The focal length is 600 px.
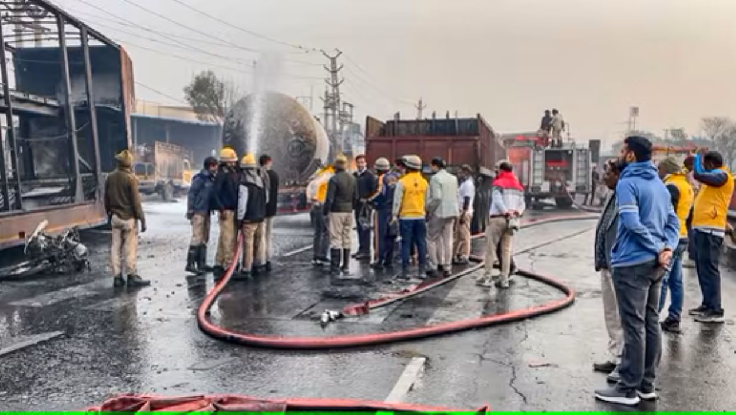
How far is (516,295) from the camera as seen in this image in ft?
25.2

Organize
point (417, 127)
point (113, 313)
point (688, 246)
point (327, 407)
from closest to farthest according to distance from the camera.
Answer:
point (327, 407) → point (113, 313) → point (688, 246) → point (417, 127)

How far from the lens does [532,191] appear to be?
77.0ft

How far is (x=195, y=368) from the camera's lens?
4.91 metres

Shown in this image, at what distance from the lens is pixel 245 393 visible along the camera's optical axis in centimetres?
435

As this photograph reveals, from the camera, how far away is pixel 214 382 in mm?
4586

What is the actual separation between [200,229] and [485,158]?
702 cm

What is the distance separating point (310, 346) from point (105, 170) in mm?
11401

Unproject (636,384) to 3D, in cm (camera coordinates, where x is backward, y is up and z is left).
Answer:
(-414, -121, -185)

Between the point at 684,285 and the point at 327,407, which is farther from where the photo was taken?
the point at 684,285

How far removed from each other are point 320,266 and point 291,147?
7539mm

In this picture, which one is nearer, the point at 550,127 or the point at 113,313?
the point at 113,313

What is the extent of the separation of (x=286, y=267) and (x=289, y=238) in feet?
13.3

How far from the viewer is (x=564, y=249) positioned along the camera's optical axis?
491 inches

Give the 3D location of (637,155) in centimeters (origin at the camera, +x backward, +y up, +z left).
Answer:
(-419, 36, -187)

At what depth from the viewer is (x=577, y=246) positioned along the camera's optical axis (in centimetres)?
1306

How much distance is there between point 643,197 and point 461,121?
31.4ft

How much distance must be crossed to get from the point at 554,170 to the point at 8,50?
59.9 feet

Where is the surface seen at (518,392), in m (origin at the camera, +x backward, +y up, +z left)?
(-4.34, -1.33, -1.08)

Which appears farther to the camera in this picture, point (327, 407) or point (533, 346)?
point (533, 346)

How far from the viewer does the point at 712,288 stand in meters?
6.49

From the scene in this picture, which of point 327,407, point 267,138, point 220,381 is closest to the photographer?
point 327,407

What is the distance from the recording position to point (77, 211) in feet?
38.8
